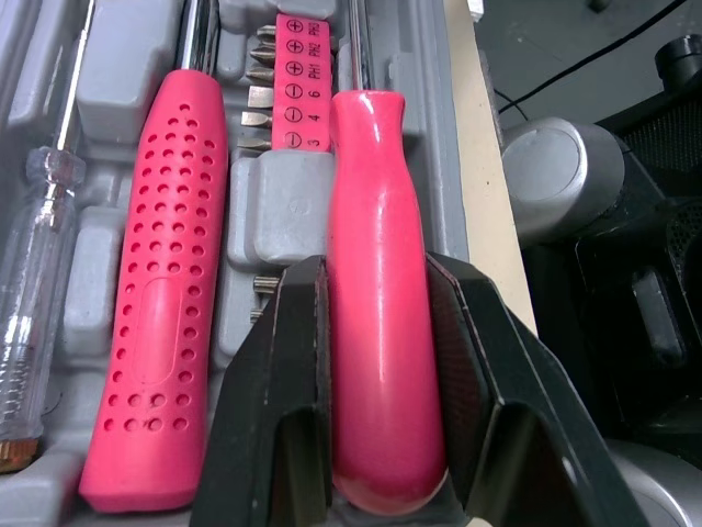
From the viewpoint of this photo, the pink bit strip @ column 302, row 82 is 119 mm away.
From the viewpoint of this photo, the spot at pixel column 368, row 425 is 70 mm away.
From the viewpoint of this photo, the pink-handled screwdriver @ column 373, row 198 is 87 mm away.
From the viewpoint of this photo, the spot at pixel column 210, row 189 is 103 mm away.
